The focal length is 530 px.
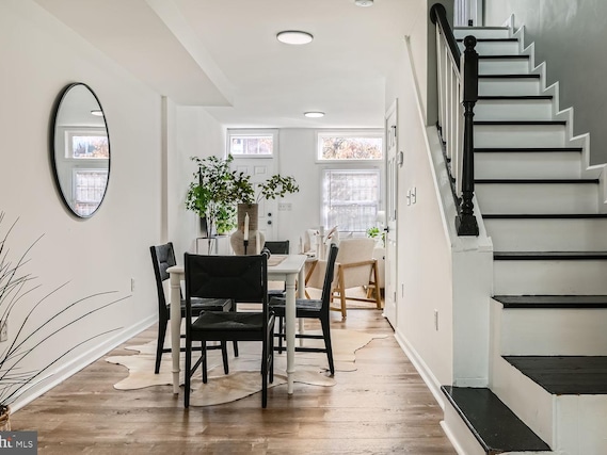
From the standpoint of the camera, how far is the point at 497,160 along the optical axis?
3.32 m

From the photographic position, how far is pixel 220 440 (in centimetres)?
240

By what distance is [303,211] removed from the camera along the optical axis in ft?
29.5

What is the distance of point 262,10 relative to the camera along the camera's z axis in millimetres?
3679

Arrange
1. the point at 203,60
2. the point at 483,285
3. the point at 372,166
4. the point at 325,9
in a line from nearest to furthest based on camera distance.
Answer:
the point at 483,285, the point at 325,9, the point at 203,60, the point at 372,166

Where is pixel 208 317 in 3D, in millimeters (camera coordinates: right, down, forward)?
(-535, 505, 3000)

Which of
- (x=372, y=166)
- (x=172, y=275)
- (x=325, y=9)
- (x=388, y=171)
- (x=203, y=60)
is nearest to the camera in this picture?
(x=172, y=275)

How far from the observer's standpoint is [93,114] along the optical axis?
377cm

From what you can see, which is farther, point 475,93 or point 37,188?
point 37,188

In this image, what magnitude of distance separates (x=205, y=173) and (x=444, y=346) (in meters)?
4.96

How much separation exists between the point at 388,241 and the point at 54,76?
323cm

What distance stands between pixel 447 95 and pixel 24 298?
261 cm

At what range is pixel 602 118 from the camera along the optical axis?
3.26m

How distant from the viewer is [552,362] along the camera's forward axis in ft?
7.10

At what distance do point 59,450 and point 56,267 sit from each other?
1.31m

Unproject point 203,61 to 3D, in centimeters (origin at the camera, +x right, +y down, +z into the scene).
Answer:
(-83, -138, 442)

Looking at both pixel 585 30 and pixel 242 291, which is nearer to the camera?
pixel 242 291

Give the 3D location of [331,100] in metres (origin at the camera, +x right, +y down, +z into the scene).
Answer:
(0.35, -1.59, 6.66)

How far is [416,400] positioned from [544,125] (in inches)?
79.2

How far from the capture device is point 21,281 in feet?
9.53

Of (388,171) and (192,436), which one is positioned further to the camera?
(388,171)

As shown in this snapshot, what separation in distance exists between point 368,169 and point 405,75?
4.80 metres

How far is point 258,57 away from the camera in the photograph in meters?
4.78
